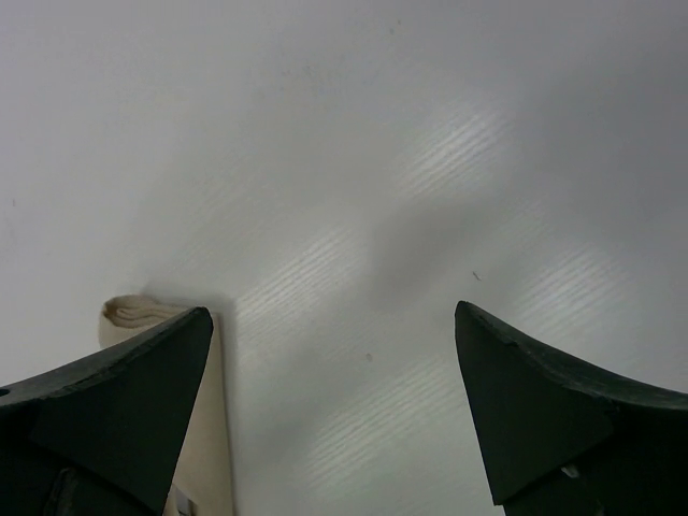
**i need the depth for the spot at column 225, row 158
1) 21.1 centimeters
2) 29.7 centimeters**
2)

**What's the spatial distance between the spot at column 423, row 118 and the spot at column 72, row 478?
1) 25.0 centimeters
2) 13.9 centimeters
3) 7.7 centimeters**
1)

**So which is further, the spot at column 72, row 478 or the spot at column 534, row 131?
1) the spot at column 534, row 131
2) the spot at column 72, row 478**
1)

